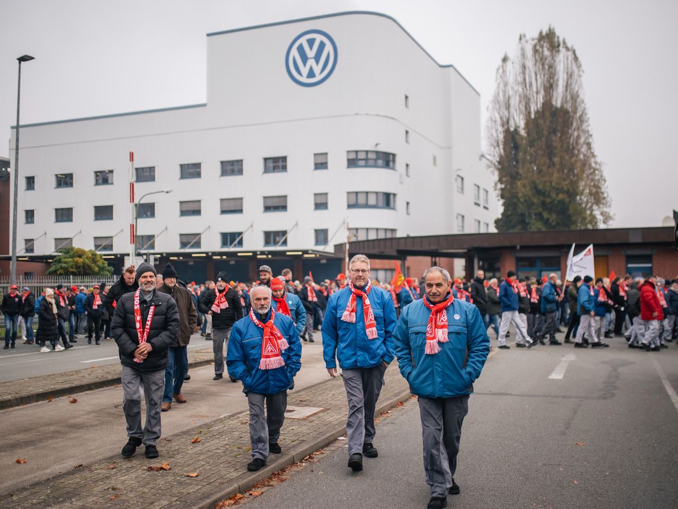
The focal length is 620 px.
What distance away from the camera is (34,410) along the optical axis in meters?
8.71

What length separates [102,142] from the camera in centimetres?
5890

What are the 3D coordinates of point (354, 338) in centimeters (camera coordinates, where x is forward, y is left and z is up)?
(622, -16, -84)

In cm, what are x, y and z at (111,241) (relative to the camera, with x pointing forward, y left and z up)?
(5804, 2123, 117)

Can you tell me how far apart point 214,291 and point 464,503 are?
8368mm

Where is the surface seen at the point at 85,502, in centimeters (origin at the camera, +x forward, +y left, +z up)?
(484, 197, -193)

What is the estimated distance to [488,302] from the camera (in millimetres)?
18170

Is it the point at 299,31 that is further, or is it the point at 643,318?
the point at 299,31

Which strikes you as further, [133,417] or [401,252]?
[401,252]

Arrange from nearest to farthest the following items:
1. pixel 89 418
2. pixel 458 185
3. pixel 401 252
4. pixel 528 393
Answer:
pixel 89 418
pixel 528 393
pixel 401 252
pixel 458 185

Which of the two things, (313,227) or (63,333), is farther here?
(313,227)

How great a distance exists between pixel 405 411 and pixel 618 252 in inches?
1169

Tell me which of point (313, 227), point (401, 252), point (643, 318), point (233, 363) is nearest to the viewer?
point (233, 363)

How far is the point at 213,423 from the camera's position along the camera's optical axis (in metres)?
7.60

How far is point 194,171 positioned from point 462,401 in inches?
2087

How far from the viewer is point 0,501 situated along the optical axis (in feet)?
16.1

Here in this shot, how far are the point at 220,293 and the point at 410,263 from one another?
141 feet

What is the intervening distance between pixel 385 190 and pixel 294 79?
12.4m

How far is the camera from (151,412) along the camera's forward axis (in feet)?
20.6

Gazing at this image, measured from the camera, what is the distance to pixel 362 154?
50.8 meters

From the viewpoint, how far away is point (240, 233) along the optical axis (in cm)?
5373

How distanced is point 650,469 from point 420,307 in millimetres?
2799

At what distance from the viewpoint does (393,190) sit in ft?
169
